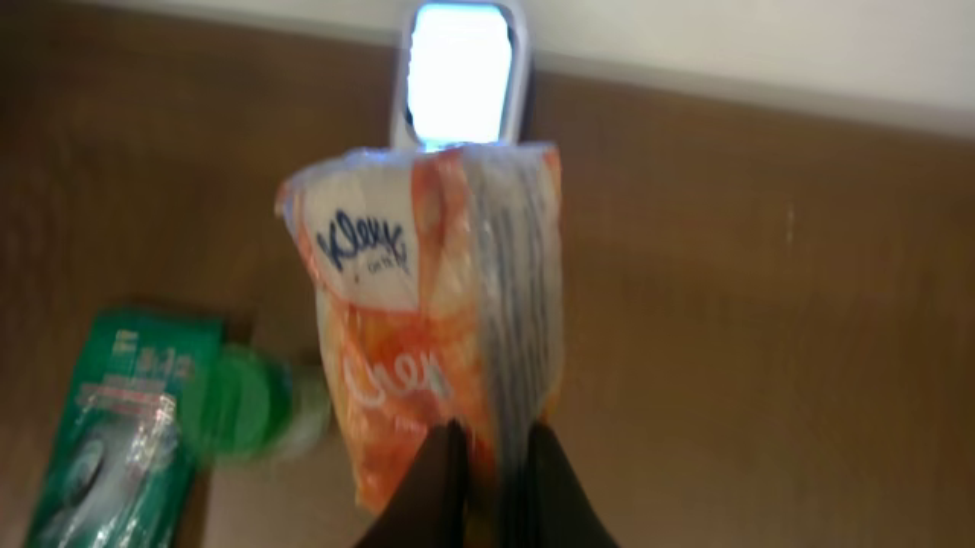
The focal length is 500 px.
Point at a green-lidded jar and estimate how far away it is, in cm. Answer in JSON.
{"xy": [252, 411], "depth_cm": 29.5}
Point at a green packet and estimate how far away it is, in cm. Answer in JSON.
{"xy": [119, 469], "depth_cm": 37.2}
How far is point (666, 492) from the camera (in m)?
0.318
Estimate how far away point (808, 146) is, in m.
0.356
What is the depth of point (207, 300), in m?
0.417
